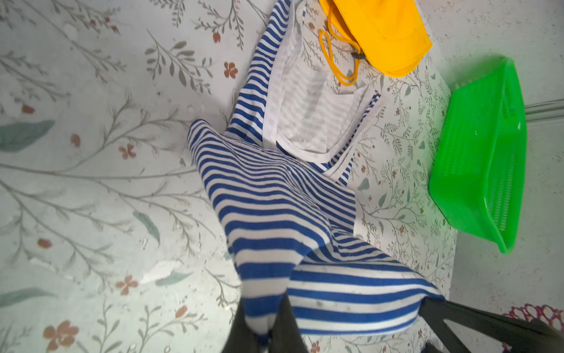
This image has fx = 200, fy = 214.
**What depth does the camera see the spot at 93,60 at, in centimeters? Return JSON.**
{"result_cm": 15.1}

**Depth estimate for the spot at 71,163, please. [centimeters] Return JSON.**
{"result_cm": 14.4}

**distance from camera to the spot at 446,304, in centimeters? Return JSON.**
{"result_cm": 14.4}

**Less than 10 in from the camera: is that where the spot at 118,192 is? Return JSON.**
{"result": true}

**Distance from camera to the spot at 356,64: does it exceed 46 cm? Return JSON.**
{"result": false}

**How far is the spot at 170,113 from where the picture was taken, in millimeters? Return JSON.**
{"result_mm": 177}

